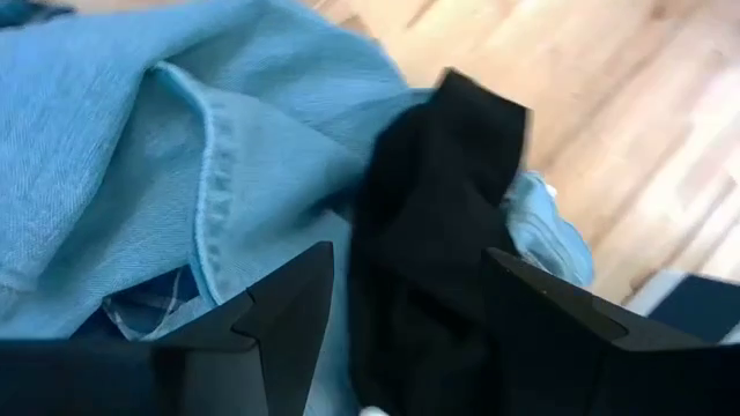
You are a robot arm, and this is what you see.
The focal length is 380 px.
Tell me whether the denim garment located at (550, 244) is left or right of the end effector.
right
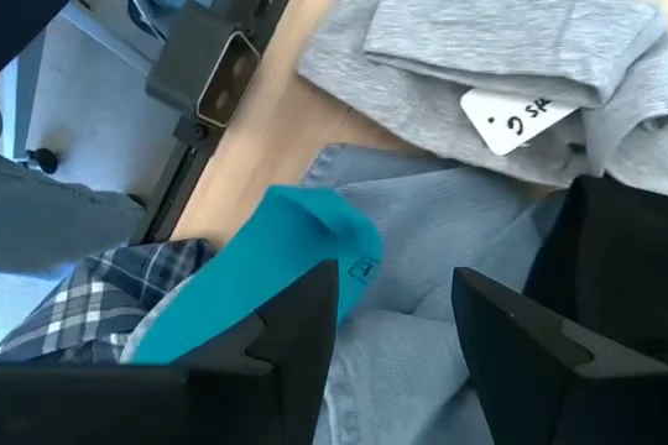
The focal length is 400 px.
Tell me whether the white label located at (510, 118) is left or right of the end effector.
right
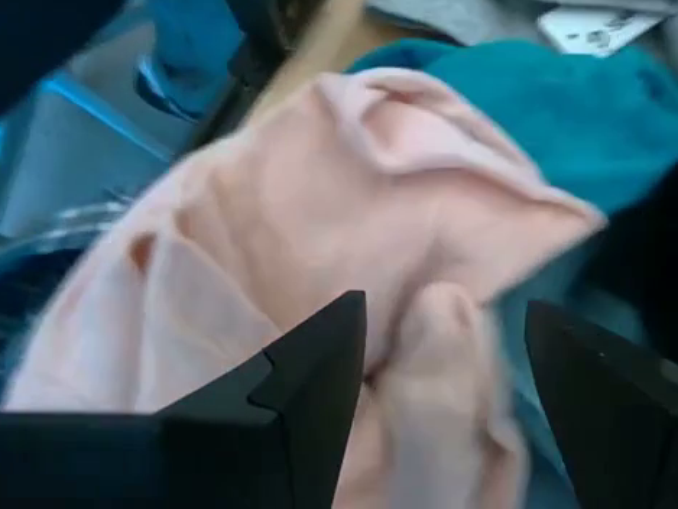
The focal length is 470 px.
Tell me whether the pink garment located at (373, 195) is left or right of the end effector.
left
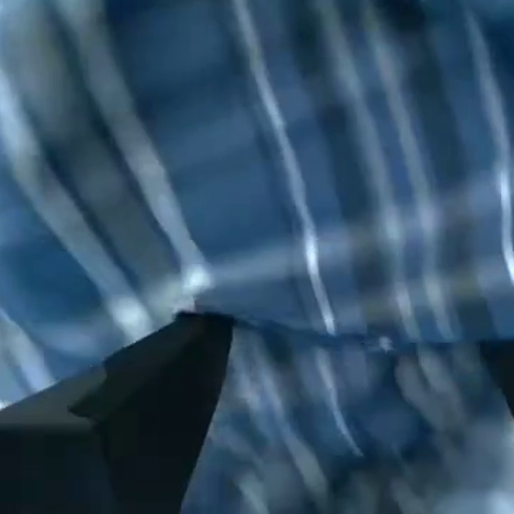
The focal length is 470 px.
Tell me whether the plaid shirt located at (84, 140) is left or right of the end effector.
left
